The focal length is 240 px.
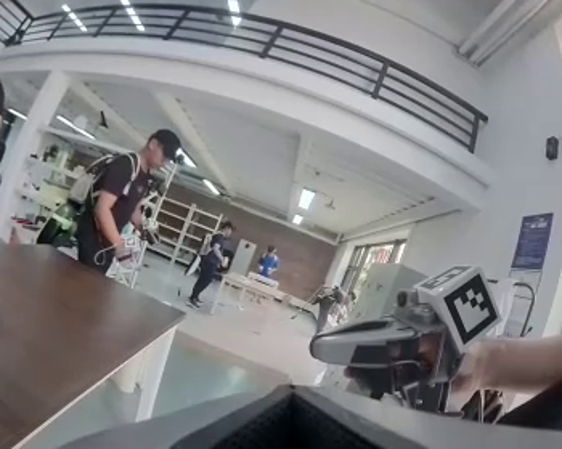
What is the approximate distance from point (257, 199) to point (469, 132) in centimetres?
381.3

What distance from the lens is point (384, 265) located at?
9.104ft

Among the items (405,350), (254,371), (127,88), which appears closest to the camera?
(405,350)

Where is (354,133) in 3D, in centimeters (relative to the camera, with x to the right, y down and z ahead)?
(66.0, -84.6, 215.9)

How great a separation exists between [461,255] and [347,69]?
2.265 meters

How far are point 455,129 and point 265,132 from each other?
2.283m

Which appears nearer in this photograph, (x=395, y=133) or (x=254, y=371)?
(x=395, y=133)

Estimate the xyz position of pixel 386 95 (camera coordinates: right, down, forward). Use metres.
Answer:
(1.100, -1.414, 2.388)

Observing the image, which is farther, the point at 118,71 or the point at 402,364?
the point at 118,71

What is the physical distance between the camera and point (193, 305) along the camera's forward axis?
3850mm

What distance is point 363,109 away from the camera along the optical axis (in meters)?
2.130

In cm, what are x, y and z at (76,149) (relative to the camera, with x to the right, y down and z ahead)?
(-270.2, -108.8, 269.9)

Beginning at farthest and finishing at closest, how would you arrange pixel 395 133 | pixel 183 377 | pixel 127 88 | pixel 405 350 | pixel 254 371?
pixel 127 88 → pixel 254 371 → pixel 395 133 → pixel 183 377 → pixel 405 350

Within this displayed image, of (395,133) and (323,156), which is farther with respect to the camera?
(323,156)

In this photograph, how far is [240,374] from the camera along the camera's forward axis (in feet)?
7.764

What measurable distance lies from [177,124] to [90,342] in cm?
355.1

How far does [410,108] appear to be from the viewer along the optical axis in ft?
7.771

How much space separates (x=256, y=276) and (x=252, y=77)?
3.269 metres

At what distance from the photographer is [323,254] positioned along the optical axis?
182.14 inches

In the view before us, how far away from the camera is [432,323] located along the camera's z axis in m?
0.197

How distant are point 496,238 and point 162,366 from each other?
2.532m

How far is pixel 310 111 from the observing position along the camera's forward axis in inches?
86.11

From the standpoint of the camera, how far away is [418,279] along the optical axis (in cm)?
232.8
